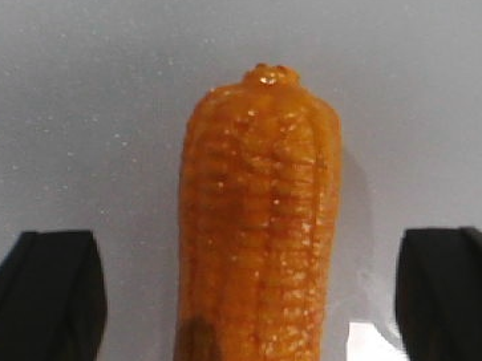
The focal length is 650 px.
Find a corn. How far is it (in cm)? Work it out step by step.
Location: (262, 140)
Edges: (181, 249), (330, 255)
Size in the image = √((330 − 181)² + (255 − 249)²) = 149 px
Real size ≈ 3.9 cm
Depth = focal length × real size ÷ size in the image = 650 × 3.9 ÷ 149 = 17.0 cm
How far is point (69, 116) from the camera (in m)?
0.216
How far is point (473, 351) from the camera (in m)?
0.083
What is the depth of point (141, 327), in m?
0.209
